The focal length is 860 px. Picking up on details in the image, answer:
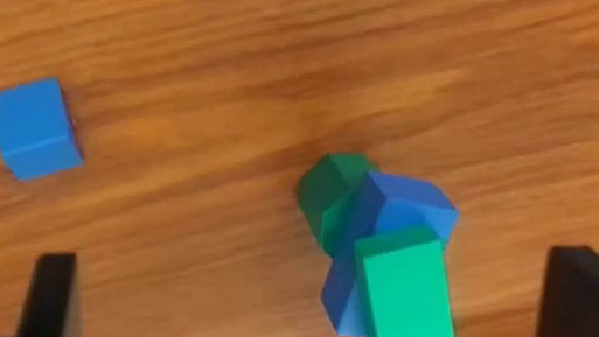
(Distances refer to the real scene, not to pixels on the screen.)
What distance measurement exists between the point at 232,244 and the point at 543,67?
157mm

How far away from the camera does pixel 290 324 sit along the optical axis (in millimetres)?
413

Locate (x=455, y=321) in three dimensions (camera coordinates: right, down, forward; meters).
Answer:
(0.074, 0.074, 0.430)

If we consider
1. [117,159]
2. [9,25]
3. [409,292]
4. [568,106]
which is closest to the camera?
[409,292]

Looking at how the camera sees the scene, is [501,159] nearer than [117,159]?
No

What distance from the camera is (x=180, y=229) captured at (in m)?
0.386

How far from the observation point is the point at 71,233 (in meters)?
0.375

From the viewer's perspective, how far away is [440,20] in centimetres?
38.1

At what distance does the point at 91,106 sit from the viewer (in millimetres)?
361

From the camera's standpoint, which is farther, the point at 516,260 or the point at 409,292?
the point at 516,260

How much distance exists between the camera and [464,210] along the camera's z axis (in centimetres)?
41.3

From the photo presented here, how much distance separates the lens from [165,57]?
0.362 m

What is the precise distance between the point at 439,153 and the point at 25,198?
0.188m

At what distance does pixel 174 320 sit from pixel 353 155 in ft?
0.372

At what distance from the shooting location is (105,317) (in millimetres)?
393

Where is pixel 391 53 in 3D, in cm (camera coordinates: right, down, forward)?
(3.9, -5.0, 38.1)

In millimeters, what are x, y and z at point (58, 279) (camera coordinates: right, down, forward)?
(-39, 18, 137)

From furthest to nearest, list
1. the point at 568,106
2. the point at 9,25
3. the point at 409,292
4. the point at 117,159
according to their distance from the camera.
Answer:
1. the point at 568,106
2. the point at 117,159
3. the point at 9,25
4. the point at 409,292

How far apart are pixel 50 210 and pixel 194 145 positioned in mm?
70

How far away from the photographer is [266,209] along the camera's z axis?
39.3 centimetres

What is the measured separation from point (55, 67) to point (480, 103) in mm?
188

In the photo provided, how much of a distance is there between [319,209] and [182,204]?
64 millimetres
